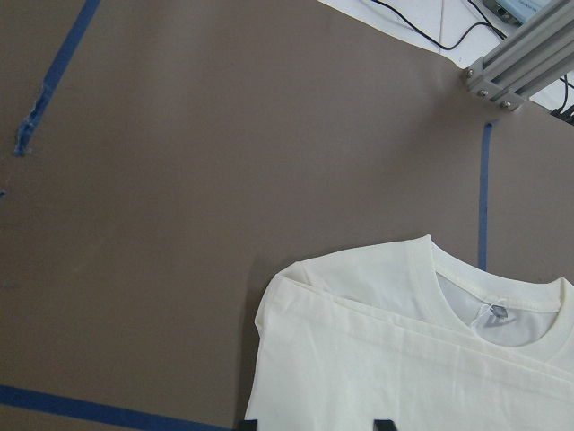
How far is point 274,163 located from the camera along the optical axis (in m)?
0.351

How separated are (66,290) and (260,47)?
26.0 centimetres

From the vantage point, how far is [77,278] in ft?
0.895

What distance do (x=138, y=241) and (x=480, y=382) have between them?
0.993 ft

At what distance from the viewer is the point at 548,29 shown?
377 mm

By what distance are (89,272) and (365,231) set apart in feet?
0.716

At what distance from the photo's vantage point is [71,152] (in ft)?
0.969

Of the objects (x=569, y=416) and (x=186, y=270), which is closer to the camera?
(x=186, y=270)

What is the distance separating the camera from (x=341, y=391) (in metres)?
0.311

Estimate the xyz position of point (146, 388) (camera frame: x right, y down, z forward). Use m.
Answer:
(-0.091, 0.110, 0.268)

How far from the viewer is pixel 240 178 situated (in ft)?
1.102

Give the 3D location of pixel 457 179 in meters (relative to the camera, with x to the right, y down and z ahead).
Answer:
(0.171, -0.039, 0.419)

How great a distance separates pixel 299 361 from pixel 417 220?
171 mm

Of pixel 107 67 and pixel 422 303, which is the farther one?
pixel 422 303

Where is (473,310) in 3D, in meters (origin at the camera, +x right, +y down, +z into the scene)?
(0.169, 0.083, 0.377)

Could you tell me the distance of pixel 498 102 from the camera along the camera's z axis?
18.36 inches

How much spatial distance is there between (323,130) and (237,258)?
0.145 metres

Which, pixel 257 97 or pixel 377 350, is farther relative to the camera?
pixel 257 97

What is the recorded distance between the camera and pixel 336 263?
342 millimetres

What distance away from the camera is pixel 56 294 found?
266mm

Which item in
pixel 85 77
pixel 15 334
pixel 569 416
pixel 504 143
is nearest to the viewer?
pixel 15 334

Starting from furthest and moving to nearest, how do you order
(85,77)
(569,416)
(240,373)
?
1. (569,416)
2. (85,77)
3. (240,373)

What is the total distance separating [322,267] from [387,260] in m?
0.063
